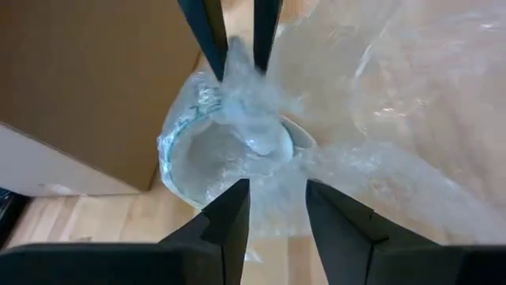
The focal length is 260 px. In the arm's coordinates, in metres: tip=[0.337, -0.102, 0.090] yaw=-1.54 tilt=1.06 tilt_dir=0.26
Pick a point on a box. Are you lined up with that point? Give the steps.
Box: pixel (99, 55)
Going straight down, the gripper lands at: (322, 248)
Error right in the image: about -0.159 m
Error up in the image: about 0.162 m
Image right, in the arm's axes = (cos(yaw), sin(yaw)) = (cos(-1.54), sin(-1.54)) = (0.031, -1.000)
Image up, in the arm's axes = (-sin(yaw), cos(yaw)) = (1.000, 0.031)
Move = error right * image right + error up * image up = -0.159 * (0.031, -1.000) + 0.162 * (1.000, 0.031) = (0.157, 0.164) m
New position = tip + move = (0.337, -0.102) + (0.157, 0.164) = (0.494, 0.062) m
Distance to move = sqrt(0.157^2 + 0.164^2) = 0.227 m
Lined up (within 0.02 m)? 0.227 >= 0.02, so no
